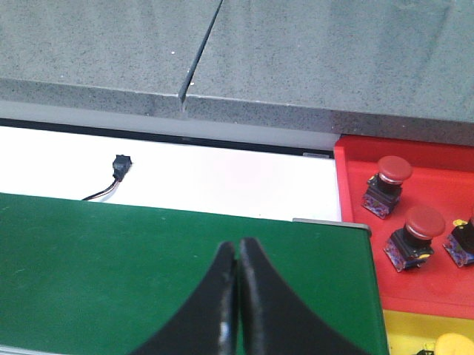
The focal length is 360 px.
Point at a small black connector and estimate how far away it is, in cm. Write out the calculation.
Location: (122, 162)
Edge pixels: (115, 177), (126, 155)
Apparent size = √((126 − 115)² + (177 − 155)²) = 25 px
Actual size ≈ 3.5 cm
Distance from the camera = focal length × actual size ÷ apparent size = 360 × 3.5 ÷ 25 = 50.4 cm
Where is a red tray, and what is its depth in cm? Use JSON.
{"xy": [438, 288], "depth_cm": 38.6}
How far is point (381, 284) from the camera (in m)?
0.39
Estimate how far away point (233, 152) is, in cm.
53.4
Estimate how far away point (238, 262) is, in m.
0.10
